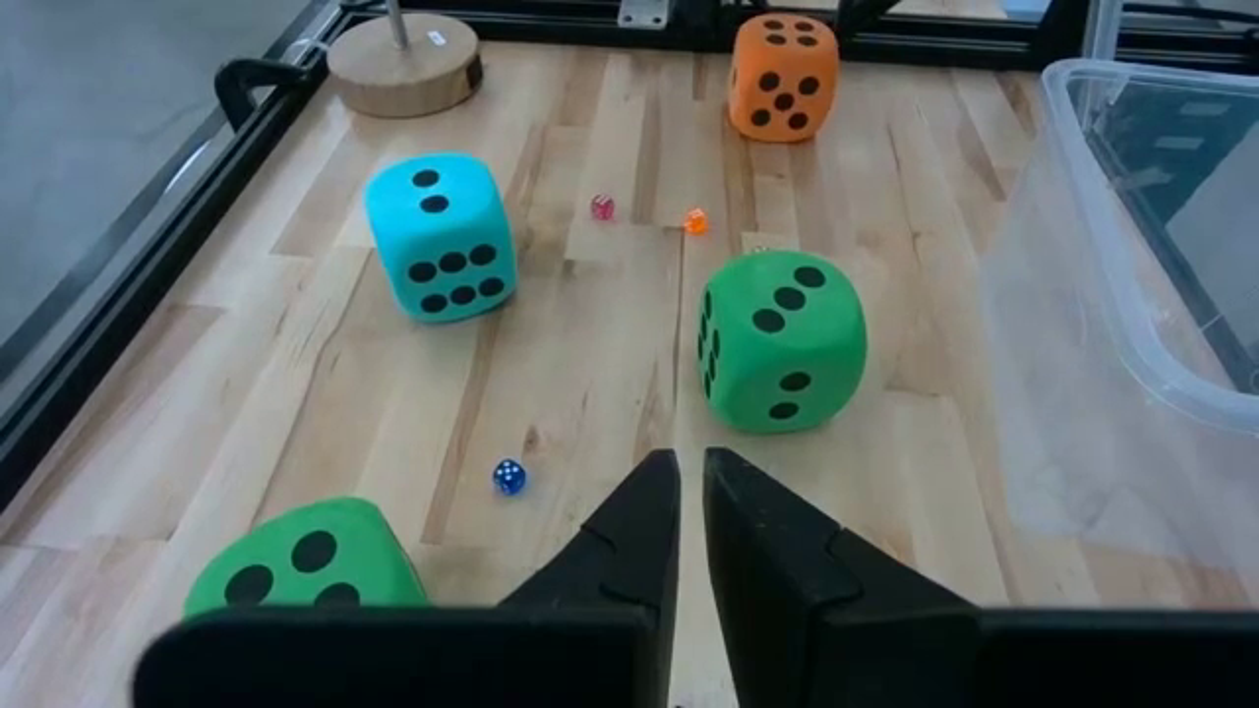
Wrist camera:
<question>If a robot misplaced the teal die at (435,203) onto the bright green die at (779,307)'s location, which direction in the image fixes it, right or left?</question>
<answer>Left.</answer>
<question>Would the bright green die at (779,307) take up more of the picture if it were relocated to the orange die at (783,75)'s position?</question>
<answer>No.</answer>
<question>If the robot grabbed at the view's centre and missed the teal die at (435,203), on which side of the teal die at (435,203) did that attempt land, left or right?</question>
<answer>Right.</answer>
